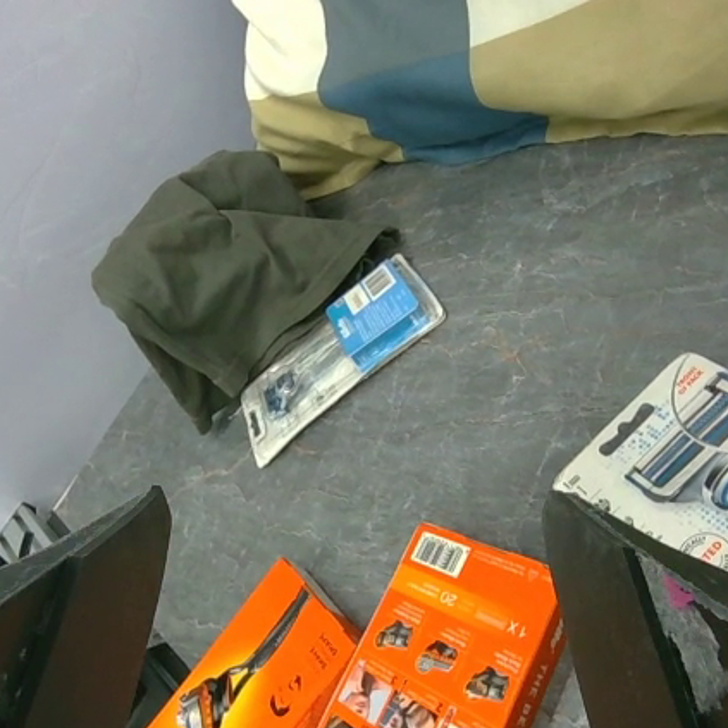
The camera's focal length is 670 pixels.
Compared with the Gillette blister pack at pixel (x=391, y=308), is the box at pixel (x=429, y=715) farther from the camera or closer to it? closer
which way from the jaws is the box at pixel (x=429, y=715) in the image, right or left? right
Judging by the image, which way, down or up, should the box at pixel (x=429, y=715) go to reach the Gillette blister pack? up
Hey, the gripper's getting a bit close to the Gillette blister pack — which way should it scoot sideways to line up? right
